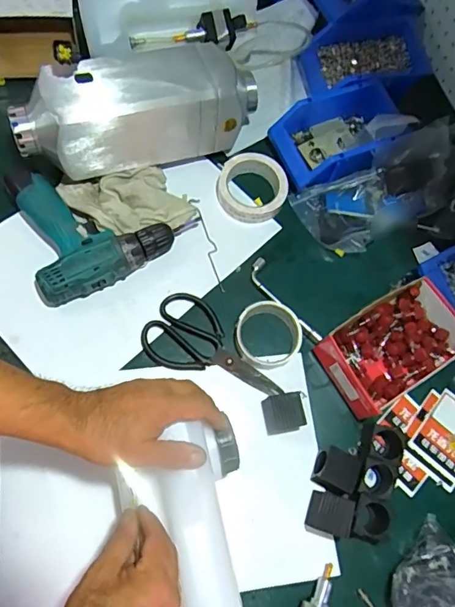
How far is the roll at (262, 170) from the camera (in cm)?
68.9
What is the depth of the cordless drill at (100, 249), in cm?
64.2
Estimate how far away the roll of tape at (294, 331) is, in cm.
61.2
